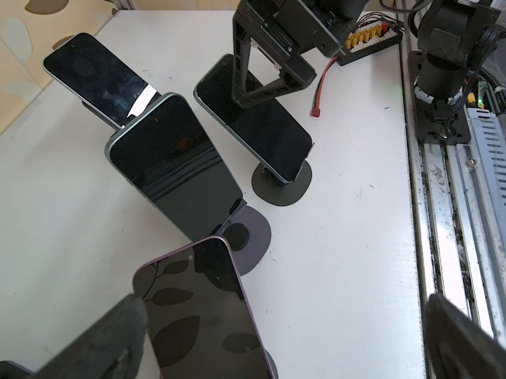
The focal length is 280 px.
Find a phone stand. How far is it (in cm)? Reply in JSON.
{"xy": [279, 193], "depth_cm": 38.0}
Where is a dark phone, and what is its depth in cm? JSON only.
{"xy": [81, 64], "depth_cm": 35.1}
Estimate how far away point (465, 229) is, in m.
0.330
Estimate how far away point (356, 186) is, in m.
0.378
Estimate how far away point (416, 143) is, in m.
0.407
